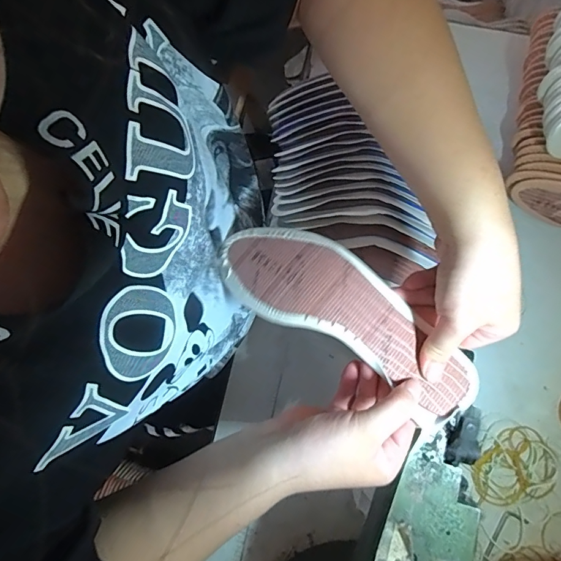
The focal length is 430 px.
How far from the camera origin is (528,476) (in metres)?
0.48

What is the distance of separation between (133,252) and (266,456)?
0.17m

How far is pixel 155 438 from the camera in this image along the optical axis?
0.60 metres

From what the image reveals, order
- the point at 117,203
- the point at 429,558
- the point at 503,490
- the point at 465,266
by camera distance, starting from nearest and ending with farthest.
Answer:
the point at 117,203 → the point at 465,266 → the point at 429,558 → the point at 503,490

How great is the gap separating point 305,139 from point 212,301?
266mm

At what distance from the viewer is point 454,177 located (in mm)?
267

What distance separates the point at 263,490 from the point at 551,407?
39.2 centimetres

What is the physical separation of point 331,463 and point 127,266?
0.623 ft

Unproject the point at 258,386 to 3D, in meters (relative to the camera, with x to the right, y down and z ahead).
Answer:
(-0.028, 0.131, 0.525)

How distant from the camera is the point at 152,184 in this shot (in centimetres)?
24.8

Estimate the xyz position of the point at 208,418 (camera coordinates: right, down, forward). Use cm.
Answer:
(-10.0, 19.3, 59.5)

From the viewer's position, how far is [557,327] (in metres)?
0.52

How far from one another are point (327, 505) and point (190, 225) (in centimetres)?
37.7

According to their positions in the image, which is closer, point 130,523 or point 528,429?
point 130,523

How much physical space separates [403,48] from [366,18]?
3.0 centimetres

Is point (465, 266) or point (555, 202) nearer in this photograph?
point (465, 266)

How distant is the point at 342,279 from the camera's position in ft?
1.11

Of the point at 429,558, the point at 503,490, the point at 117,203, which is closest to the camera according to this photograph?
the point at 117,203

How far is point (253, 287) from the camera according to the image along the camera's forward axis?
0.36 meters

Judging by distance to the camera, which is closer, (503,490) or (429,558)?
(429,558)

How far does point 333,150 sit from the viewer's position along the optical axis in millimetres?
506

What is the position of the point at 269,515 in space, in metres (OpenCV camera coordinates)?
(-0.012, 0.269, 0.490)

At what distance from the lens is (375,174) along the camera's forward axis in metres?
0.51
